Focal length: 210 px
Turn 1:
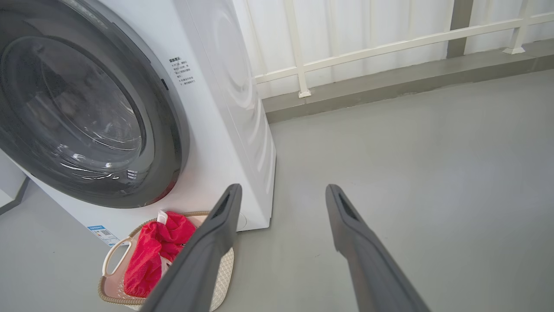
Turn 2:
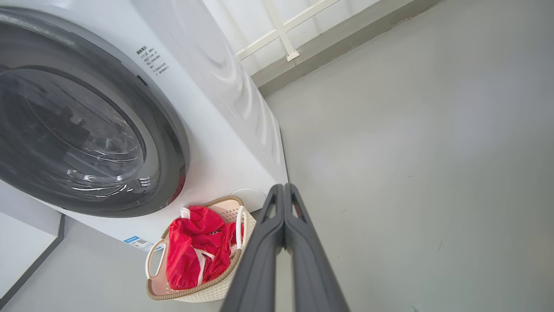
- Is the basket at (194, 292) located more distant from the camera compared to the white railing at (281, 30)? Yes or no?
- no
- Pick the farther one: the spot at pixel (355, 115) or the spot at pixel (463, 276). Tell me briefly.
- The spot at pixel (355, 115), it's more distant.
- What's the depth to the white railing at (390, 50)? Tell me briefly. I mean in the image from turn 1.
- Roughly 44.2 inches from the viewpoint.
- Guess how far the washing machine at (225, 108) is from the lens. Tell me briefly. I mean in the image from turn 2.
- 18.3 inches from the camera.
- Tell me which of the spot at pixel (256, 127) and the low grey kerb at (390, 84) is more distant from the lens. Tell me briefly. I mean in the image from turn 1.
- That's the low grey kerb at (390, 84).
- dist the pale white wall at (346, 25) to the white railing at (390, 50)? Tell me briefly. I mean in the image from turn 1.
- It's about 10.6 inches.
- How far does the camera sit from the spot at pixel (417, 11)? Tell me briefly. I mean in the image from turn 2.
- That's 38.6 inches.
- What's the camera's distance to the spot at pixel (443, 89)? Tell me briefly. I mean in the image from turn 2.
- It's 24.2 inches away.
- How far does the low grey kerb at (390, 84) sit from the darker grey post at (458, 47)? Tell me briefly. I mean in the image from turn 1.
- Somewhere around 20.6 inches.
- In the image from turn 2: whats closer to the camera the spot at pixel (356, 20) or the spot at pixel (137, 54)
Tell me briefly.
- The spot at pixel (137, 54), it seems.
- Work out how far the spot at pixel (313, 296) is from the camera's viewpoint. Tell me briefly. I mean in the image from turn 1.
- Looks like 18.2 inches.
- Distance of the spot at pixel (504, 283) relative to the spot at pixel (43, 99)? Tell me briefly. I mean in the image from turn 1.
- Straight line: 41.9 inches.
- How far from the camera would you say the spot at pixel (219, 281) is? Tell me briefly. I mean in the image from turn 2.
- Looks like 16.2 inches.
